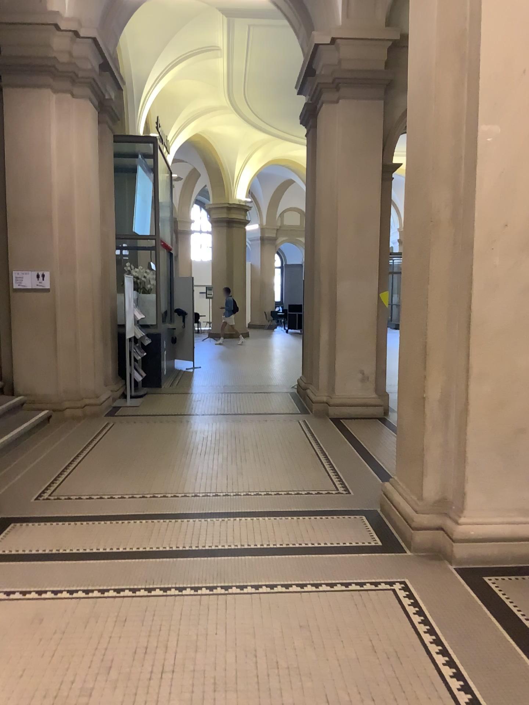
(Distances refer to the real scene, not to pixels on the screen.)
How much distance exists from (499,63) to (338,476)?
3.18 metres

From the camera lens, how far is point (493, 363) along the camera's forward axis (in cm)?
335

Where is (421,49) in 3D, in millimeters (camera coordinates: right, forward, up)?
(984, 3646, 1837)

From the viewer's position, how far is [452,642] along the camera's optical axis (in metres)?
2.61

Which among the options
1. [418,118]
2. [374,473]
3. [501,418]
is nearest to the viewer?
[501,418]

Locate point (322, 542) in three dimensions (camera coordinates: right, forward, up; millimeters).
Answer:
(368, 3660, -1236)

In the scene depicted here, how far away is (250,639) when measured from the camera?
264cm

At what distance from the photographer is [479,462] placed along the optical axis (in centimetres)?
346

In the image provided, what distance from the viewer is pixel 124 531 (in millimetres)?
3812

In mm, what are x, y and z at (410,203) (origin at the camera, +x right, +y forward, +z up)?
(940, 3744, 901)

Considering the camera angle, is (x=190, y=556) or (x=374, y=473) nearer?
(x=190, y=556)

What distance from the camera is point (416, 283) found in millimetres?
3641

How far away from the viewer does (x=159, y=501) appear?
4.33 m

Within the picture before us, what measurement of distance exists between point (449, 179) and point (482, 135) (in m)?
0.29

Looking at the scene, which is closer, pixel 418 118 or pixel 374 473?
pixel 418 118

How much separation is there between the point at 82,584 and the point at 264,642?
1094mm

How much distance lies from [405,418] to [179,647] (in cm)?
213

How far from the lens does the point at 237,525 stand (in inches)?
154

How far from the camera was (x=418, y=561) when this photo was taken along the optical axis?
11.2 ft

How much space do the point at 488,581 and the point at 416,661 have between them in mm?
931

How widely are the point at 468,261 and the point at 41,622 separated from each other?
2926 millimetres

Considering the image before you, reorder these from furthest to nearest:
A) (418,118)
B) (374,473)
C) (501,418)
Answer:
(374,473)
(418,118)
(501,418)
